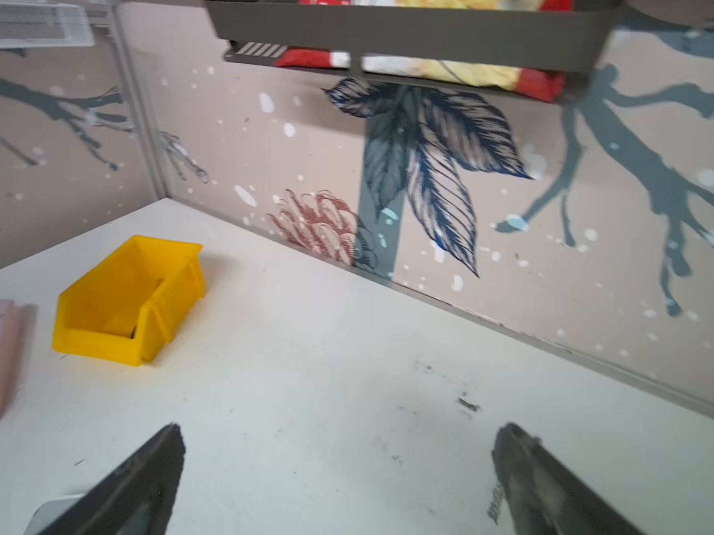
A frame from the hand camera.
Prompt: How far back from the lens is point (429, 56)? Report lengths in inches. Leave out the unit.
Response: 10.8

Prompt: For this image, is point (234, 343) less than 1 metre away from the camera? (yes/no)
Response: yes

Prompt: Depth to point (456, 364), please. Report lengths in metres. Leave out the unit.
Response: 0.448

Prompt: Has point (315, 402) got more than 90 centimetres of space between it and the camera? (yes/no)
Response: no

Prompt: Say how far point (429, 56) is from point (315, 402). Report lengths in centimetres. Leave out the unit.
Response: 36.5

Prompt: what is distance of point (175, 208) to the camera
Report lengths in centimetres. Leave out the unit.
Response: 72.3

